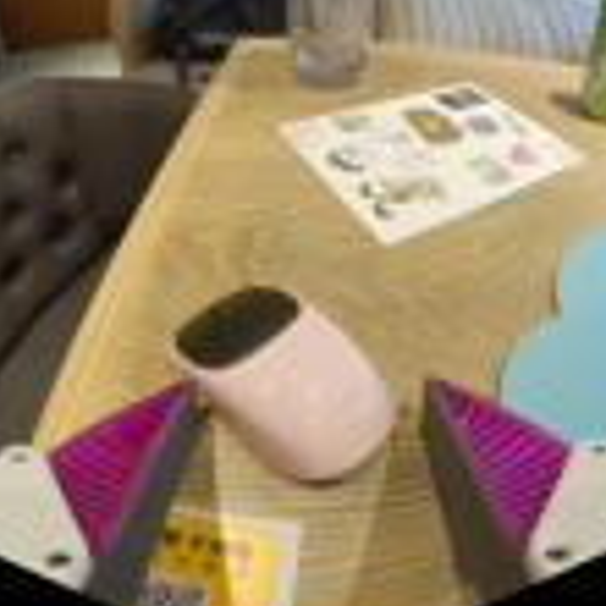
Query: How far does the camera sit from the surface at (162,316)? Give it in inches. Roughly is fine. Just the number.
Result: 10
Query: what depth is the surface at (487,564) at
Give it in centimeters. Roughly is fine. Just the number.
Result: 9
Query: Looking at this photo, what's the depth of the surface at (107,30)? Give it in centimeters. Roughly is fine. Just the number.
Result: 263
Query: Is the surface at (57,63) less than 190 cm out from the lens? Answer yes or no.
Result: No.
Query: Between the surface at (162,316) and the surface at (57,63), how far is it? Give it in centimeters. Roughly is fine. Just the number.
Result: 300
